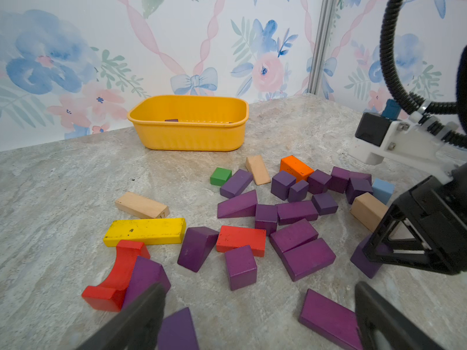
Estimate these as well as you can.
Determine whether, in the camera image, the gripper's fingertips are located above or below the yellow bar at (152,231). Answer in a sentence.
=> The gripper's fingertips appear below the yellow bar at (152,231) in the camera image.
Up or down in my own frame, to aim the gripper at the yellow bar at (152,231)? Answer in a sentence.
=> In the gripper's own frame, the vertical direction toward the yellow bar at (152,231) is down.
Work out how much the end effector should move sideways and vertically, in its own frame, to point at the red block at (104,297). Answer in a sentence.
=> The in-plane displacement from the gripper axis to the red block at (104,297) amounts to 14.1 cm to the left and 8.1 cm down.
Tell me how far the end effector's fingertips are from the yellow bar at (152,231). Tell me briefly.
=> About 20.4 cm straight-line.
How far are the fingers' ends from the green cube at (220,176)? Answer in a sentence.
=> It's 25.7 cm.
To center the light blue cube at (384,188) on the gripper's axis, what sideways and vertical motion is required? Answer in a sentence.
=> It's 19.7 cm to the right and 6.8 cm down in the gripper's frame.
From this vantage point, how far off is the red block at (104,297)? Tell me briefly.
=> Around 17.6 cm.
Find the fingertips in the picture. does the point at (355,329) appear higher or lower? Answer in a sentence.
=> In the picture, the point at (355,329) appears lower than the fingertips.
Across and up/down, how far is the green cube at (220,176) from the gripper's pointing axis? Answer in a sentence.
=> To center the green cube at (220,176) on the tool axis, the gripper moves 6.8 cm to the left and 6.3 cm down.
